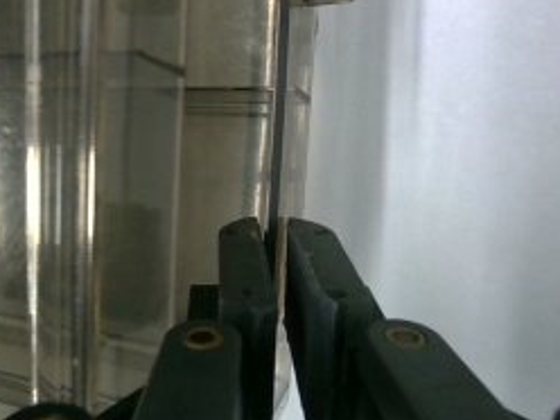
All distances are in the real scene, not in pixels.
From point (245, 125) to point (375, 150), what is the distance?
0.141 feet

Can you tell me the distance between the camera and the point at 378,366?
6.7 centimetres

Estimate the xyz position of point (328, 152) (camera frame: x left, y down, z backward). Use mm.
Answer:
(-15, -18, -160)

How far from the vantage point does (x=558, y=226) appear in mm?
144

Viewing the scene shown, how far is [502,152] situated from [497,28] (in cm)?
3.5

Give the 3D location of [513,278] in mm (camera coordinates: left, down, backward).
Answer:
(-67, 20, -148)

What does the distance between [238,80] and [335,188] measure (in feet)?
0.156

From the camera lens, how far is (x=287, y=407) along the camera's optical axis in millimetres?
170

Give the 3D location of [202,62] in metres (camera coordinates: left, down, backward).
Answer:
(0.026, -0.049, -0.164)

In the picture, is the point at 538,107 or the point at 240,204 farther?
the point at 240,204

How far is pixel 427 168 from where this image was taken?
0.153 m

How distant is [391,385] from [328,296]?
19 millimetres

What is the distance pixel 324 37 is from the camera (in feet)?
0.520

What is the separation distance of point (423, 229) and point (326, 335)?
0.085 metres

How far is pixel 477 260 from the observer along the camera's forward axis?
15.0 centimetres

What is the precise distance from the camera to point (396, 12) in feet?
0.501

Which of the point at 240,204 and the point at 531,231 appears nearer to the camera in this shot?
the point at 531,231

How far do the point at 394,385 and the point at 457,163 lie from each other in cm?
10.2

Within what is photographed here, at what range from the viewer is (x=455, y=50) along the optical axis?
14.9cm

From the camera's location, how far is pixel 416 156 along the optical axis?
0.503 feet
